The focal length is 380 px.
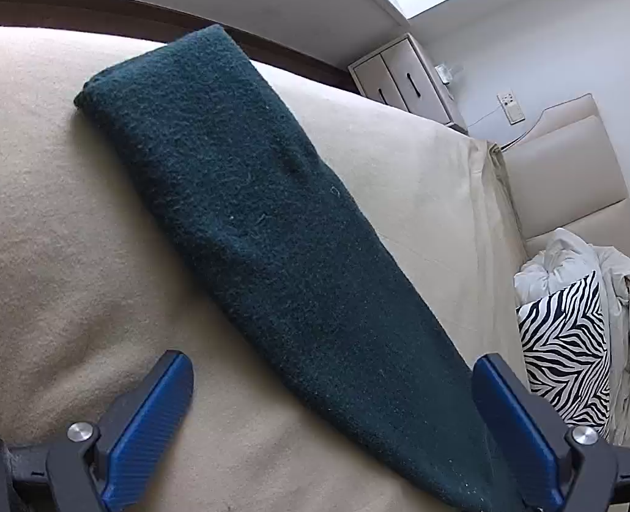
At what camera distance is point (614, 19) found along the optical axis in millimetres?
1213

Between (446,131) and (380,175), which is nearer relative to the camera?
(380,175)

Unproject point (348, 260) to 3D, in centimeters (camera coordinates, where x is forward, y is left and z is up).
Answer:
(19.7, -1.7, -0.2)

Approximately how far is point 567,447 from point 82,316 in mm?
129

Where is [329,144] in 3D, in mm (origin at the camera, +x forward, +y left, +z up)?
(237, -9, 73)

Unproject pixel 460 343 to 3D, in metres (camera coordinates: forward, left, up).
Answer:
(0.310, -0.128, -0.078)

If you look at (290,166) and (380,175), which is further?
(380,175)

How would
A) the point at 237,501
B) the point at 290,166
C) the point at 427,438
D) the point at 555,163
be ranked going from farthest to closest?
the point at 555,163 > the point at 427,438 > the point at 290,166 > the point at 237,501

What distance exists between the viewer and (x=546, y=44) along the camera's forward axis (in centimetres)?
148.1

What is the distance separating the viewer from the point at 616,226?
4.577ft

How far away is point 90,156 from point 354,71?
1821 millimetres

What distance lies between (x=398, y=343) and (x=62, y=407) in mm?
179

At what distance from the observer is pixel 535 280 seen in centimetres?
89.7

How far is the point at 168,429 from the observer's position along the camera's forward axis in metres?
0.094

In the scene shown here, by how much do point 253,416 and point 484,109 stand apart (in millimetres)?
2051

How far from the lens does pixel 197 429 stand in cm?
10.7

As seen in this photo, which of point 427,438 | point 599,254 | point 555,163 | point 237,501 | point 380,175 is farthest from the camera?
point 555,163

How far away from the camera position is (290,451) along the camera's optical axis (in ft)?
0.429

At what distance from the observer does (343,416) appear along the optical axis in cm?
15.2

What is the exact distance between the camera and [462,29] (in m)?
1.703

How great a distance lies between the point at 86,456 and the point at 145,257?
6.6 cm

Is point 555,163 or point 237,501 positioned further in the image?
point 555,163

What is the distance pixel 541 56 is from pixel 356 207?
202.3 cm
